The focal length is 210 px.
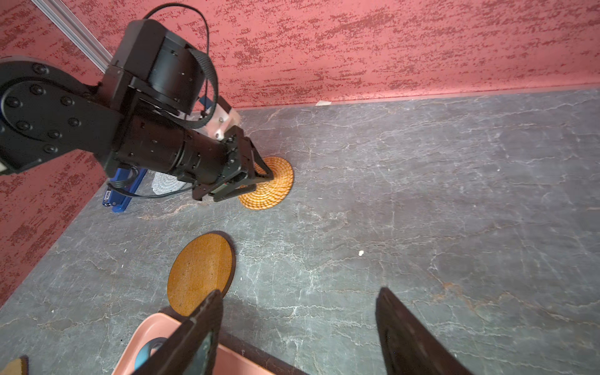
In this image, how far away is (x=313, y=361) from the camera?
0.228m

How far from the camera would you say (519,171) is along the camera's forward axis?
0.266 m

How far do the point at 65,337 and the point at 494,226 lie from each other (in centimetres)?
63.4

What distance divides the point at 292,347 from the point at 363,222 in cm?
16.7

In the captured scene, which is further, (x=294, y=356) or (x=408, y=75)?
(x=408, y=75)

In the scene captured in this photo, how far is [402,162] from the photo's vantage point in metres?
0.323

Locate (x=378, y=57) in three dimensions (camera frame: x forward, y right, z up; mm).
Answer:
(375, 147, 208)

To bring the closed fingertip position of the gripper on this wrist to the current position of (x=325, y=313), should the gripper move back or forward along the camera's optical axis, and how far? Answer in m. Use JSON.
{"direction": "forward", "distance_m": 0.154}

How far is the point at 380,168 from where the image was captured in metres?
0.328

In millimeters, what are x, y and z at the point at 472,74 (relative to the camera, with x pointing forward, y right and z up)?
(355, 298, 171)

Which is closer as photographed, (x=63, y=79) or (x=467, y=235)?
(x=63, y=79)

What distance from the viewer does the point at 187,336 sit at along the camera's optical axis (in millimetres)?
69

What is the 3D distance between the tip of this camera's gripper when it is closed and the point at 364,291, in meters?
0.188

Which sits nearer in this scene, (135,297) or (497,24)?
(497,24)

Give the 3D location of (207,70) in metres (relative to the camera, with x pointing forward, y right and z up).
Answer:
(0.214, -0.090, 0.106)

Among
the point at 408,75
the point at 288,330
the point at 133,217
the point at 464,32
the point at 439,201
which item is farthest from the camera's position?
the point at 133,217

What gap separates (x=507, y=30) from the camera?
11.71 inches

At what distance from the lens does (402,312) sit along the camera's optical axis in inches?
2.95

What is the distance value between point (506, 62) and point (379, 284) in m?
0.376

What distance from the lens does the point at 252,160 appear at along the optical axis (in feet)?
0.927

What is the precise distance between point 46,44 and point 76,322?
1.878 ft

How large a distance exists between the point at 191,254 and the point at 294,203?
18.2 cm

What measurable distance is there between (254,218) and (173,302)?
15.7cm

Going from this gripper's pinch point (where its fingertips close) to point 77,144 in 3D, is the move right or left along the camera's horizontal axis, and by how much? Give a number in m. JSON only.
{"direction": "left", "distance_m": 0.162}

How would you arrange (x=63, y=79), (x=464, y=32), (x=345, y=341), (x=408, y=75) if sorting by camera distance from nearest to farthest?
(x=63, y=79) < (x=345, y=341) < (x=464, y=32) < (x=408, y=75)

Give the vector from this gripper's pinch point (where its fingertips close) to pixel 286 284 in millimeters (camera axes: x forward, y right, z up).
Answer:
(185, -12, -76)

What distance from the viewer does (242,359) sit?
236 mm
